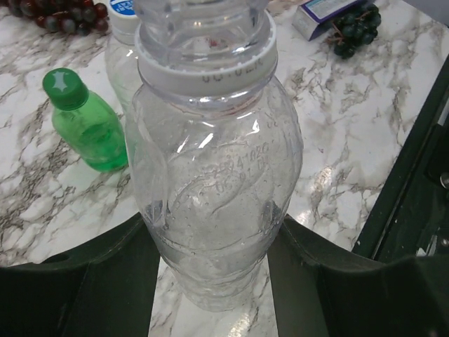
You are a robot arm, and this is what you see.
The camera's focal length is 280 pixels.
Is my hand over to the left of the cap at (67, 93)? no
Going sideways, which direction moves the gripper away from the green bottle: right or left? right
